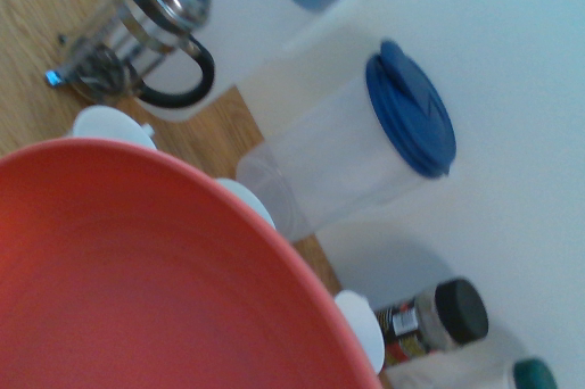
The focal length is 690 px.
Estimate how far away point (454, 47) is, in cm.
68.8
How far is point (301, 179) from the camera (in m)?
0.693
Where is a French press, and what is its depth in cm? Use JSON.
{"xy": [141, 23], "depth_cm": 56.2}
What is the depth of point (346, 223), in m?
0.812
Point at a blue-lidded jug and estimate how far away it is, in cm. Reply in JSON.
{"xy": [364, 149], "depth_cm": 64.3}
